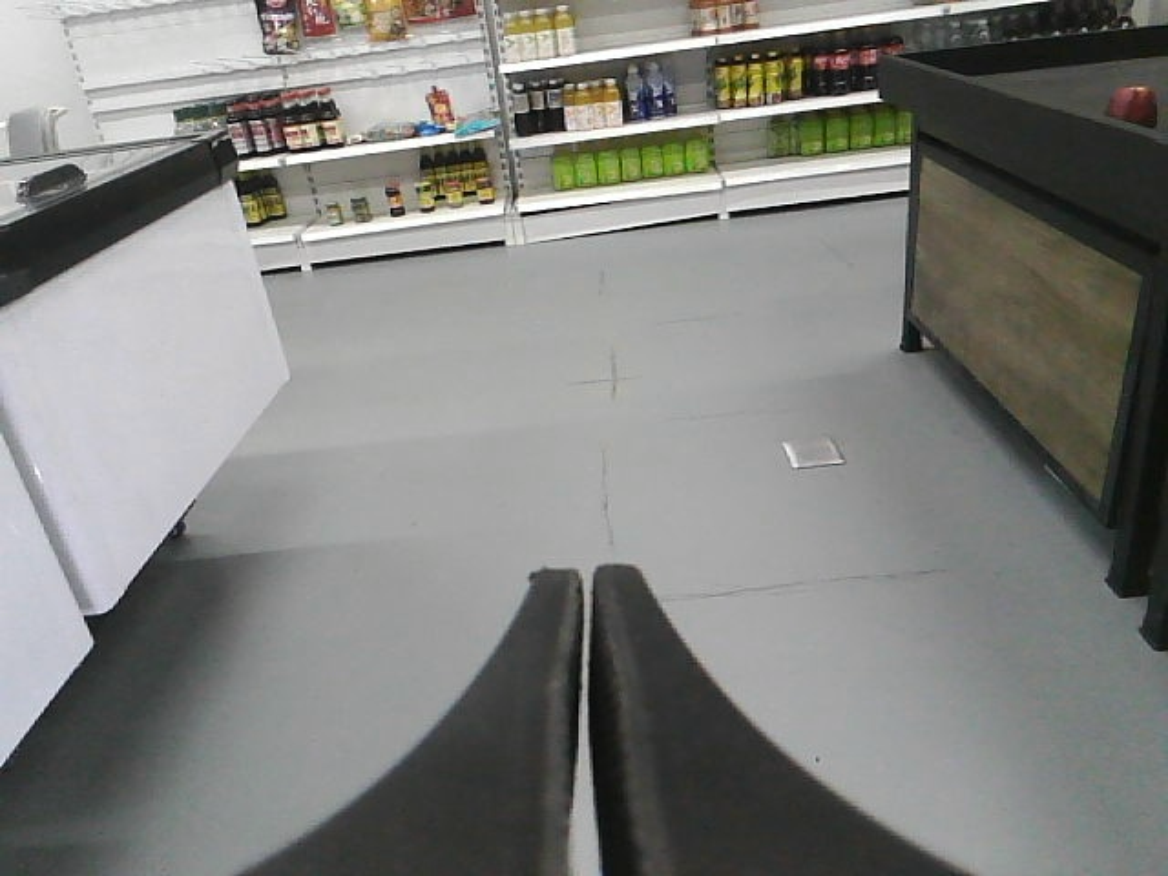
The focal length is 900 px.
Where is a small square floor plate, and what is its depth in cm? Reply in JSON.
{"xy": [813, 451], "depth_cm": 202.8}
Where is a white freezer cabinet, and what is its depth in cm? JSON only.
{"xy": [130, 365], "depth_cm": 134.3}
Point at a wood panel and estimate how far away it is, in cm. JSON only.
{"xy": [1022, 300], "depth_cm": 170.8}
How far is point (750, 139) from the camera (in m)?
4.09
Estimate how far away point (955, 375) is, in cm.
227.8
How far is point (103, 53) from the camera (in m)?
4.03
